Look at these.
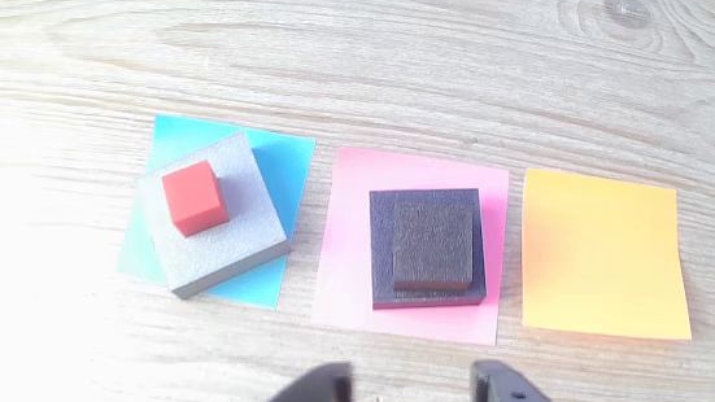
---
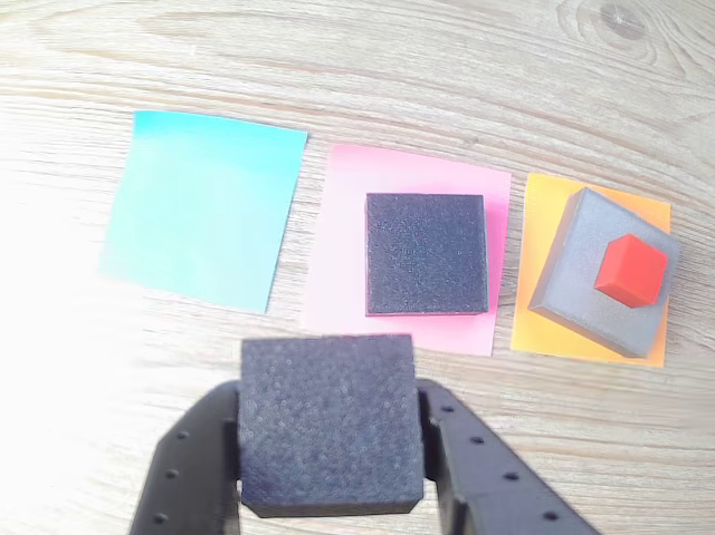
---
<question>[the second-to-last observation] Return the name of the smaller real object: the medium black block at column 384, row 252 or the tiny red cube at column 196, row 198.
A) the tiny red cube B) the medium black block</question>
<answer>A)</answer>
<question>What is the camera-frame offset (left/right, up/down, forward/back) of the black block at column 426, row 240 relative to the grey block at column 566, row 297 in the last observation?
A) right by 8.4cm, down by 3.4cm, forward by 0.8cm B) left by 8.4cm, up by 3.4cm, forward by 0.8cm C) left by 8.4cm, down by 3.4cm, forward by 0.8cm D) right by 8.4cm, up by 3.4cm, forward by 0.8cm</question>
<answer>B)</answer>
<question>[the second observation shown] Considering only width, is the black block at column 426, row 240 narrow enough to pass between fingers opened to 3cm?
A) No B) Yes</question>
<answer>A)</answer>
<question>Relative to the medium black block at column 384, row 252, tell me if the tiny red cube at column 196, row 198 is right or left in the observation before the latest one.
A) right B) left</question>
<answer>B)</answer>
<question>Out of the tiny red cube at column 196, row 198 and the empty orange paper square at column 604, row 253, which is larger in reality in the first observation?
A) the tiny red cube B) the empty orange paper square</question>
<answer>B)</answer>
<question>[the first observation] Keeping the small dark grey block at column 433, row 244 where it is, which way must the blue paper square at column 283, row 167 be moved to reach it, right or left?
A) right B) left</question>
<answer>A)</answer>
